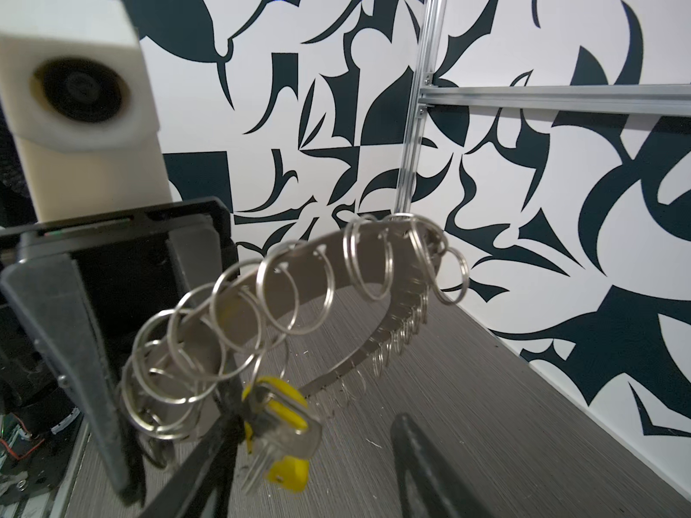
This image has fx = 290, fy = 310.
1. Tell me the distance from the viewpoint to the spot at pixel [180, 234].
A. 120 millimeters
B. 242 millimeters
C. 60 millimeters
A
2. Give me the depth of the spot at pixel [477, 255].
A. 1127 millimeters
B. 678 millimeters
B
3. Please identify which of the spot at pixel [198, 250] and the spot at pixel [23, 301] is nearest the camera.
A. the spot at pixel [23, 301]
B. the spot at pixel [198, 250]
A
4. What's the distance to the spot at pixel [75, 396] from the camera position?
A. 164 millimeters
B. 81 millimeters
B
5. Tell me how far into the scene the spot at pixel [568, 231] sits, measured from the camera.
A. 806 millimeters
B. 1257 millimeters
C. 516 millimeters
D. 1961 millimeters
C
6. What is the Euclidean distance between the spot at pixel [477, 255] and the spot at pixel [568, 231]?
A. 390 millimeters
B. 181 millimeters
B
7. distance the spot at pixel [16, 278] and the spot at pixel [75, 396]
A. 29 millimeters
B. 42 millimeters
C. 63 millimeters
B
